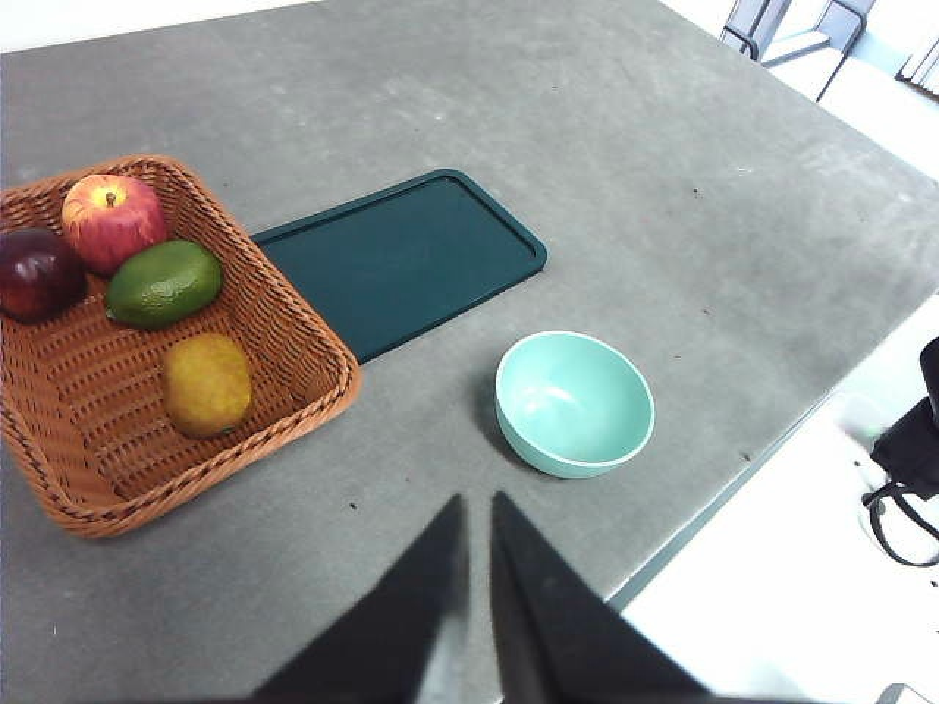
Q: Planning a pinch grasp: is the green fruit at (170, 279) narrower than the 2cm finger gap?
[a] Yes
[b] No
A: b
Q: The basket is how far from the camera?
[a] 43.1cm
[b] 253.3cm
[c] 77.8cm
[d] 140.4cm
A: a
